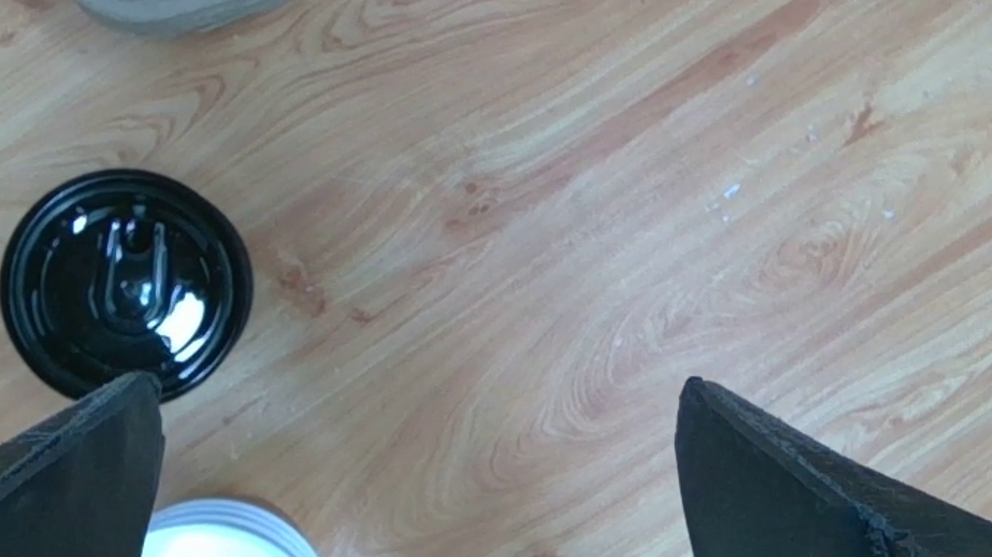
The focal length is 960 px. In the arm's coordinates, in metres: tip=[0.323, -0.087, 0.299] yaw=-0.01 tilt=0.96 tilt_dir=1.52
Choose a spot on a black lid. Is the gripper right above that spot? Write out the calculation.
Black lid: pixel (124, 287)
Where the gripper would land: (380, 381)
Gap right in the image ≈ -0.097 m
Gap up in the image ≈ 0.035 m
Image right, in the arm's axes = (cos(yaw), sin(yaw)) = (cos(-0.01), sin(-0.01)) = (1.000, -0.010)
Image up, in the arm's axes = (-sin(yaw), cos(yaw)) = (0.010, 1.000)
Move = gap right × image right + gap up × image up = -0.097 × (1.000, -0.010) + 0.035 × (0.010, 1.000) = (-0.097, 0.036) m
New position = tip + move = (0.323, -0.087) + (-0.097, 0.036) = (0.226, -0.051) m
Length of the move = √((-0.097)² + 0.036²) = 0.103 m
Lined up (within 0.02 m)? 0.103 ≥ 0.02, so no
